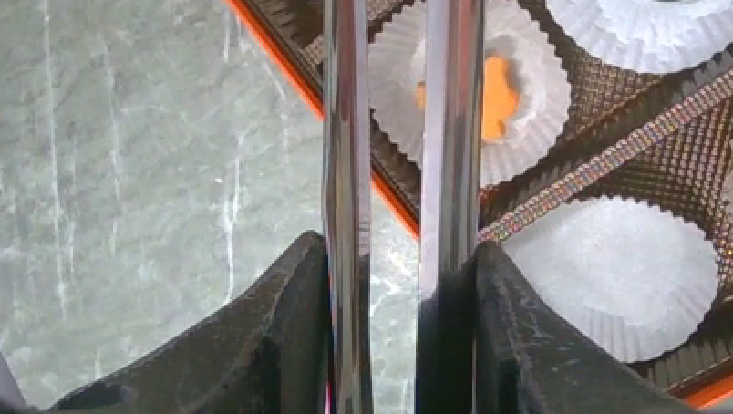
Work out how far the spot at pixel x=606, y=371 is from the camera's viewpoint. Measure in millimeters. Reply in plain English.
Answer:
The spot at pixel x=606, y=371 has a depth from the camera of 84 millimeters.
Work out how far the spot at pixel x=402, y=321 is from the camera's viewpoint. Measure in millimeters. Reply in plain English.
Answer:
The spot at pixel x=402, y=321 has a depth from the camera of 414 millimeters.
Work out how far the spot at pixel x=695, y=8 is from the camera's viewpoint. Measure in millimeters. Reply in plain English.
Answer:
The spot at pixel x=695, y=8 has a depth from the camera of 301 millimeters.
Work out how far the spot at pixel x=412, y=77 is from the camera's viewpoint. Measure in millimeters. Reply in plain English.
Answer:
The spot at pixel x=412, y=77 has a depth from the camera of 340 millimeters.
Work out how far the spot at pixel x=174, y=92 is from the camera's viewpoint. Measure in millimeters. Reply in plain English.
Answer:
The spot at pixel x=174, y=92 has a depth from the camera of 402 millimeters.
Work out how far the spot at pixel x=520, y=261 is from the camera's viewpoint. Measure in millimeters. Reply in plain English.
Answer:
The spot at pixel x=520, y=261 has a depth from the camera of 370 millimeters.
